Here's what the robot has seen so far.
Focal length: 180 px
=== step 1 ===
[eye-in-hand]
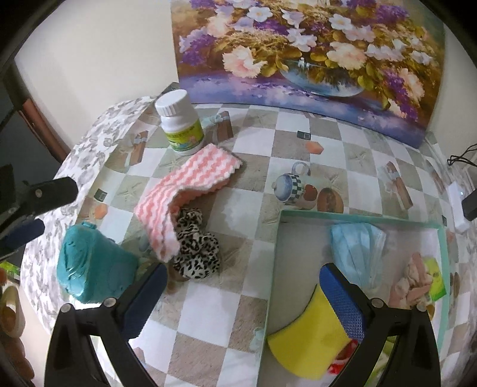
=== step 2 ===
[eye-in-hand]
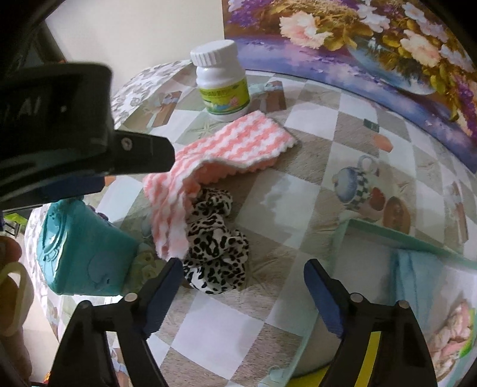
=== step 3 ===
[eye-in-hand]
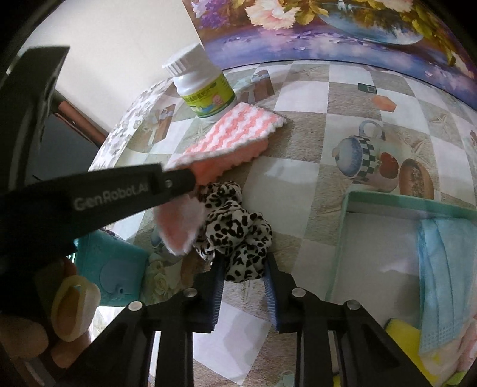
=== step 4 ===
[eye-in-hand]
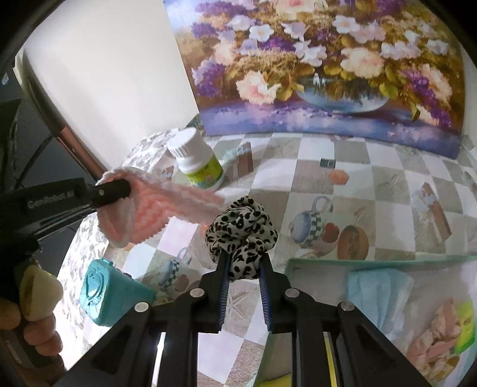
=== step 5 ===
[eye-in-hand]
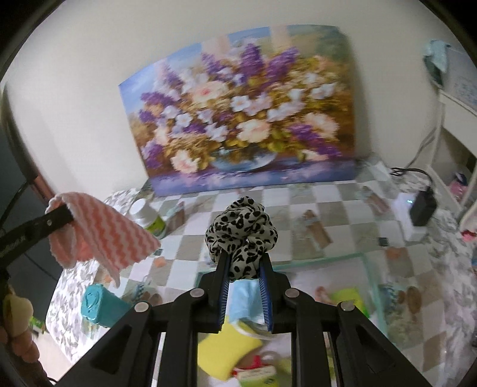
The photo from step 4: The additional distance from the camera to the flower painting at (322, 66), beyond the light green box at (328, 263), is 4.9 cm.
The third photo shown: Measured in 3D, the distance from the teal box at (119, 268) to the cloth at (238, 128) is 18.5 cm.
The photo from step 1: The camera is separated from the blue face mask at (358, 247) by 16.3 cm.
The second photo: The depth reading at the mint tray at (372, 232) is 12.0 cm.
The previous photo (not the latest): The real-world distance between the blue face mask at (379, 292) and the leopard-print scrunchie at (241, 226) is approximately 13.8 cm.
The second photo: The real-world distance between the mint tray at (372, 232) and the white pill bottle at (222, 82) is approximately 20.6 cm.
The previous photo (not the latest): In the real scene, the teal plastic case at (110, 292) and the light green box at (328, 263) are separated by 23.9 cm, point to point.
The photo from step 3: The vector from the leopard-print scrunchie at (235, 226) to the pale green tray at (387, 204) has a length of 10.3 cm.
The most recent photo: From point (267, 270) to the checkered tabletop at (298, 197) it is 33.8 cm.
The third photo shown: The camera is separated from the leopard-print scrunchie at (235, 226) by 11.6 cm.
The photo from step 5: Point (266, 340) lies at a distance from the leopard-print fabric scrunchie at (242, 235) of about 20.8 cm.
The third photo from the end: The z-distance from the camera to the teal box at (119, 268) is 14.2 cm.
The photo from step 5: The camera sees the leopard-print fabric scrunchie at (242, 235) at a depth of 12.5 cm.
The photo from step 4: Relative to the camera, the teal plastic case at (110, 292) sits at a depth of 15.4 cm.
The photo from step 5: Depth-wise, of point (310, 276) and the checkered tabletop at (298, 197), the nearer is point (310, 276).
